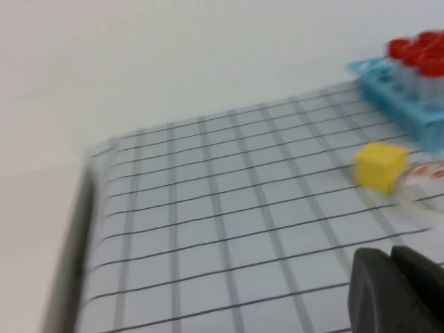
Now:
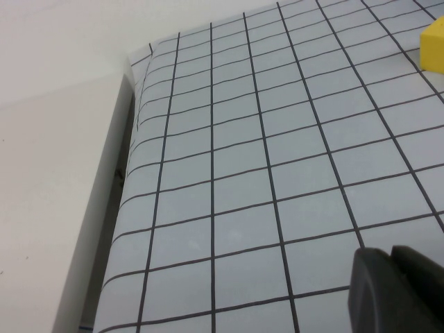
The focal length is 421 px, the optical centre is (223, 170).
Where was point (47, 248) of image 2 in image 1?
out of view
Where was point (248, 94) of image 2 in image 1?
[205, 196]
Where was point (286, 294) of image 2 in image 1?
out of view
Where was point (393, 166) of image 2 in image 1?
[334, 275]
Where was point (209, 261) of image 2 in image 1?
out of view
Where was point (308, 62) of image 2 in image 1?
[259, 170]
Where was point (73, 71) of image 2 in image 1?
[31, 159]
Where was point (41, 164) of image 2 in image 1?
out of view
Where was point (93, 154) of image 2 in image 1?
[48, 247]
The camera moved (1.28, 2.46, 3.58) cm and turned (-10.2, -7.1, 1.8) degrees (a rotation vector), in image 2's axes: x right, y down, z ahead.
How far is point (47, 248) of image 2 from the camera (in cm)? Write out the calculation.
Match in image 1: out of view, so can't triangulate
Estimated depth: about 40.9 cm
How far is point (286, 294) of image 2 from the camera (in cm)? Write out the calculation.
Match in image 1: out of view, so can't triangulate
Estimated depth: about 25.6 cm
